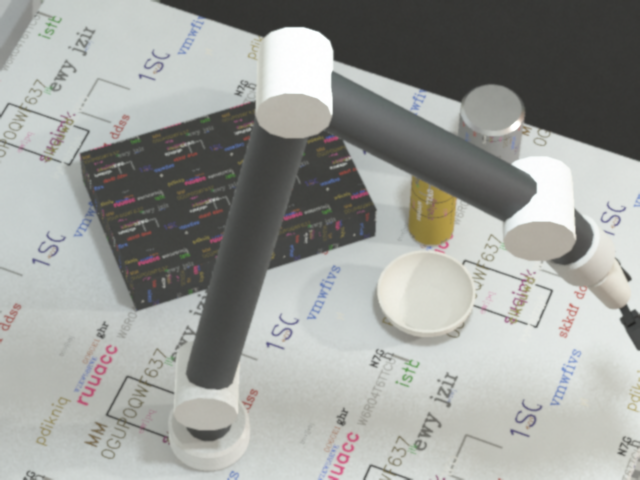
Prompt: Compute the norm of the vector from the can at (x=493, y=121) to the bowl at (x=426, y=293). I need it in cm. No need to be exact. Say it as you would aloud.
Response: twenty-one centimetres

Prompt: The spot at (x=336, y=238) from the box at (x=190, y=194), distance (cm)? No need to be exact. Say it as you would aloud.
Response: seventeen centimetres

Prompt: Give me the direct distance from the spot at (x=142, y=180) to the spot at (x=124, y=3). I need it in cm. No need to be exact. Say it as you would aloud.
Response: thirty-two centimetres

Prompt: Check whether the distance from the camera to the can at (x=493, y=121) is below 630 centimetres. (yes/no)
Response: yes

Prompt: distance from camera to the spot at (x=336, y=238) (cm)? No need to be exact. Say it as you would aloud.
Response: two hundred ninety centimetres

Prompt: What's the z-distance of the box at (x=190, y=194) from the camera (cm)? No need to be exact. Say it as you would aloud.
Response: two hundred ninety centimetres

